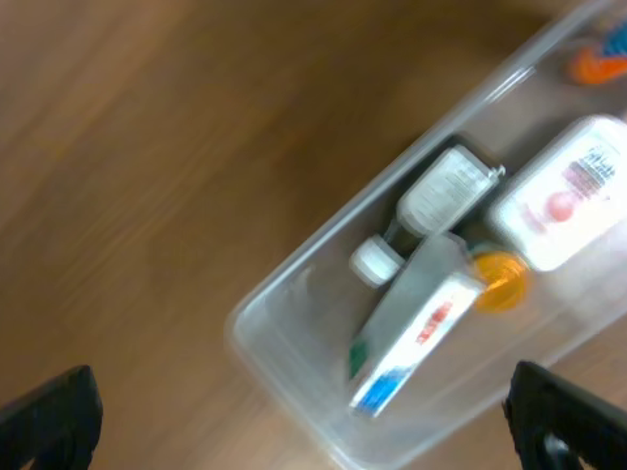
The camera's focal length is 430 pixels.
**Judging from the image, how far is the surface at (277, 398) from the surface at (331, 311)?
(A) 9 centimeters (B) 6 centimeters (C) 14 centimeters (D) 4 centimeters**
A

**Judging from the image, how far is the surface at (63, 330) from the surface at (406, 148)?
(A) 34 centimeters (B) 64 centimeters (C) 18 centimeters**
A

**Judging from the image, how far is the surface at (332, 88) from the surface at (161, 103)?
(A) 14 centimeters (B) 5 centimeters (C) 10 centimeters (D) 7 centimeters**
A

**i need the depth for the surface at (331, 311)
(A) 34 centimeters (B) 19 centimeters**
A

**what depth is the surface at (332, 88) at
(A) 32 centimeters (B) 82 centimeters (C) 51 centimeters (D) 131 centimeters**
A

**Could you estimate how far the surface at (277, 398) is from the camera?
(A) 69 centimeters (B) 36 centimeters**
B

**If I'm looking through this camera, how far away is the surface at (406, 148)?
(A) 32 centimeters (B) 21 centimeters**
A

